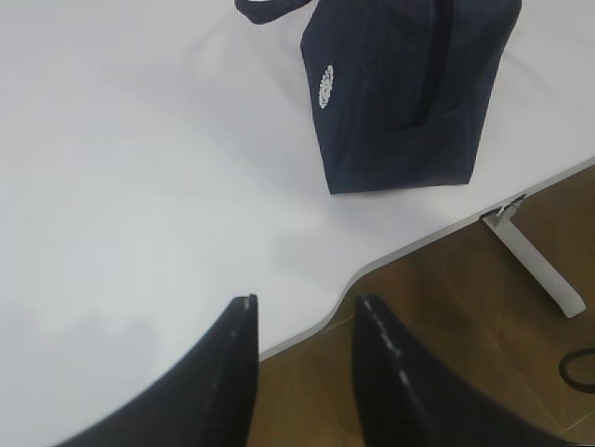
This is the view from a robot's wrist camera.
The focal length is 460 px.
What is the projected distance from the fingertips to the fabric at column 402, row 70 along the approach direction?
210 mm from the fingertips.
Sideways adjustment for the fabric at column 402, row 70?
Looks like 63 mm right.
What vertical jog, in the gripper frame, puts the fingertips in line with the fabric at column 402, row 70?
Jog 53 mm up.
